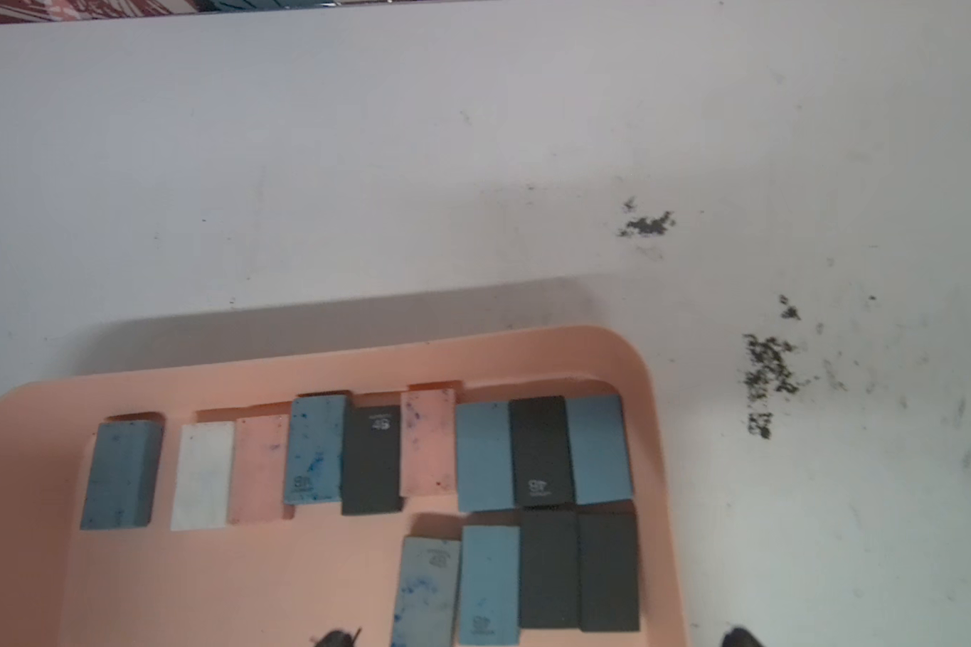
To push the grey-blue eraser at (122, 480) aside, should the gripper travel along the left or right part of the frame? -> left
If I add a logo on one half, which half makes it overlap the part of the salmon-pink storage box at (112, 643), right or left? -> left
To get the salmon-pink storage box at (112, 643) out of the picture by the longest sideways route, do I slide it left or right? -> right
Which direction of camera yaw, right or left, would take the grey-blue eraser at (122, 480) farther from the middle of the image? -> right
